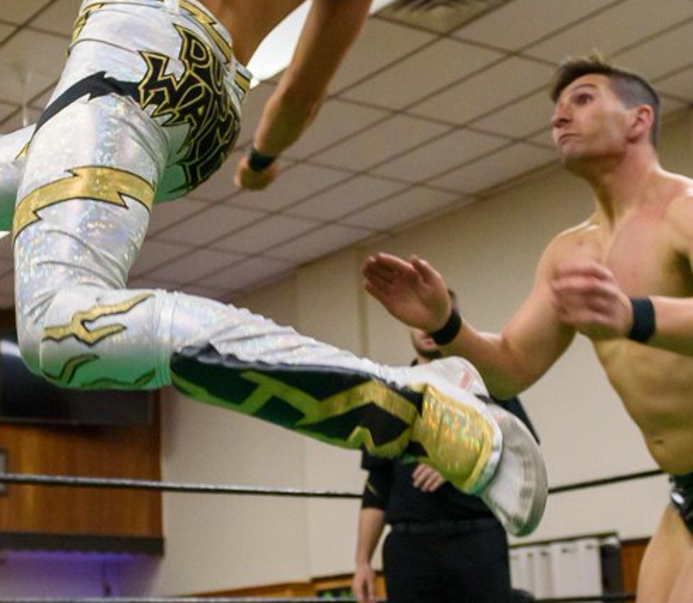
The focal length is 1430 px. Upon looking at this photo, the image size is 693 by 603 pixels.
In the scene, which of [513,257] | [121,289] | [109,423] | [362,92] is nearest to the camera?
[121,289]

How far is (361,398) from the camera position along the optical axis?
4.21 ft

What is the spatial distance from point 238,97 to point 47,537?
339 inches

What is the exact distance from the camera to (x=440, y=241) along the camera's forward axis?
346 inches

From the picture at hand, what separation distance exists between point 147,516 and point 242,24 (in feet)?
30.3

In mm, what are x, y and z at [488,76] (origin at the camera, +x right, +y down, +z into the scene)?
(671, -1069, 6779)

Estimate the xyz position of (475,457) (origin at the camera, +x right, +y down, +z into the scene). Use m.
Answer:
(0.12, 0.14, 1.31)

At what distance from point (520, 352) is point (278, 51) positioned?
4483 millimetres

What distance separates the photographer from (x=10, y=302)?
33.2 feet

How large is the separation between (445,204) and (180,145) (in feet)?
23.6

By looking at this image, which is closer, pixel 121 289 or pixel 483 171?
pixel 121 289

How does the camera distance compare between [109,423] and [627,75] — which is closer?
[627,75]

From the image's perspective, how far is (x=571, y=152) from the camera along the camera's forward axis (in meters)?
2.23

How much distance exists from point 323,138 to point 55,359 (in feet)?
20.3

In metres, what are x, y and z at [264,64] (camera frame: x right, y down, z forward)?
(-0.39, -1.11, 6.63)

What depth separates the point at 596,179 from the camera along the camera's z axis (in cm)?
226

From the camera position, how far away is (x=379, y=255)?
6.09ft

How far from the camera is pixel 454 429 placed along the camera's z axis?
131 centimetres

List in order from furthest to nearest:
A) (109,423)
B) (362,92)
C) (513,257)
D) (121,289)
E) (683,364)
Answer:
1. (109,423)
2. (513,257)
3. (362,92)
4. (683,364)
5. (121,289)

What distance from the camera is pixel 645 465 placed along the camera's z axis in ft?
23.7

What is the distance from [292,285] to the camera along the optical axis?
986 centimetres

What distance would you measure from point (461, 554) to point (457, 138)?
475 cm

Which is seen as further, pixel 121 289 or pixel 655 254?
pixel 655 254
